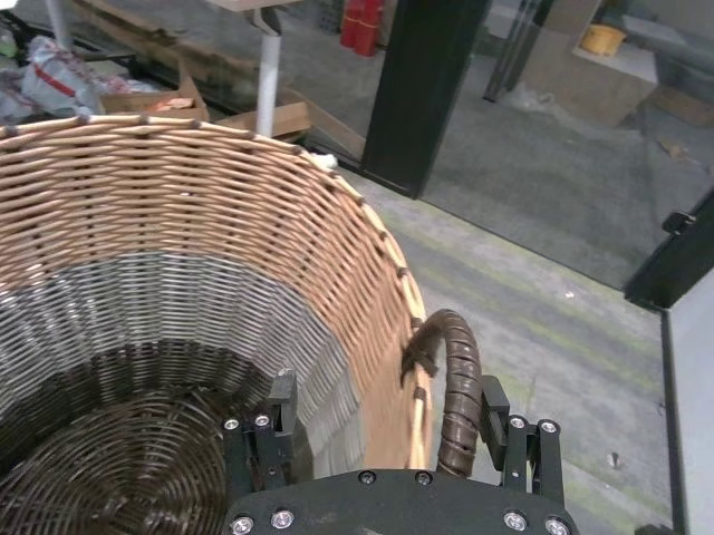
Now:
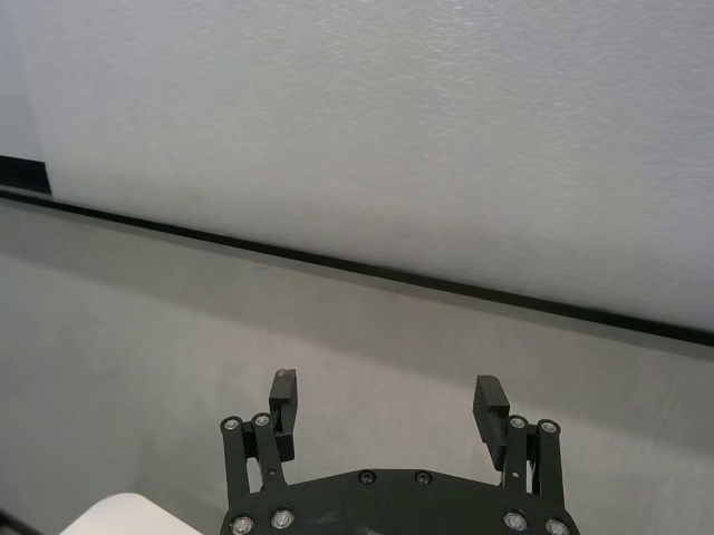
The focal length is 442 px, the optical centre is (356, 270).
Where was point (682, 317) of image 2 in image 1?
out of view
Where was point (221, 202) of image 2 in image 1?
out of view
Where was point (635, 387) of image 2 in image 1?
out of view
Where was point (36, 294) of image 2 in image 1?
out of view
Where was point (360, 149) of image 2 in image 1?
out of view
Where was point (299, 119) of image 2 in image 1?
out of view
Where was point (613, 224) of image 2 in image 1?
out of view
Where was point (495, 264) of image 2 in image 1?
out of view
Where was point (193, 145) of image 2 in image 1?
out of view
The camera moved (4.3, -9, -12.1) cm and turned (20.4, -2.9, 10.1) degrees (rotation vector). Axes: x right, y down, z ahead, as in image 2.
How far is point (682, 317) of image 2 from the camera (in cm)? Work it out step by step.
In image 1: out of view, so can't triangulate
Estimated depth ≈ 31.2 cm
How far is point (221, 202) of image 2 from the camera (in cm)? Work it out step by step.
In image 1: out of view, so can't triangulate
Estimated depth ≈ 50.6 cm
